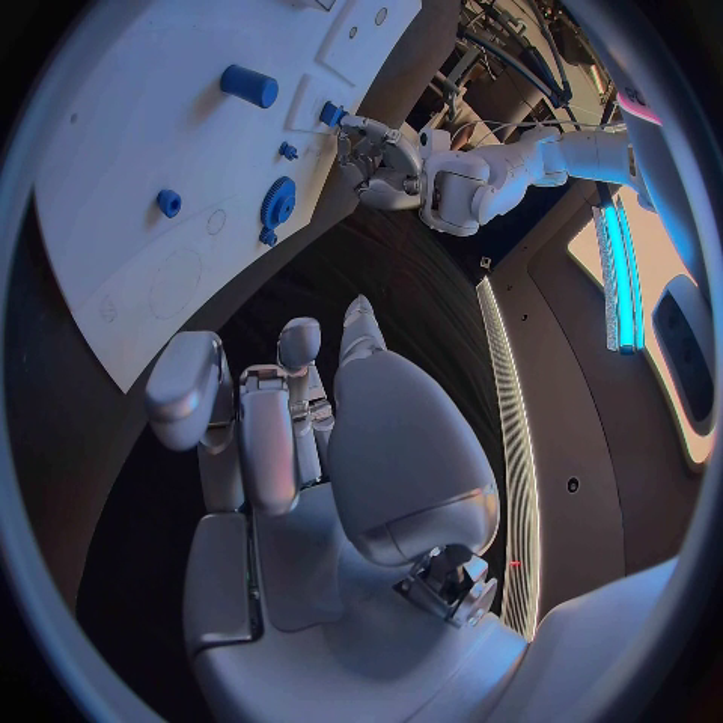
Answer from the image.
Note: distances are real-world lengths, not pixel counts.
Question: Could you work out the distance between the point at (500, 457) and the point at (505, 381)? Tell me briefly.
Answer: Just about 58 cm.

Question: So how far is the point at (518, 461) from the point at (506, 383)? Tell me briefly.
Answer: Estimated: 63 cm.

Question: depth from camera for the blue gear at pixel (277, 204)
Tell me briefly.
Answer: Approximately 21 cm.

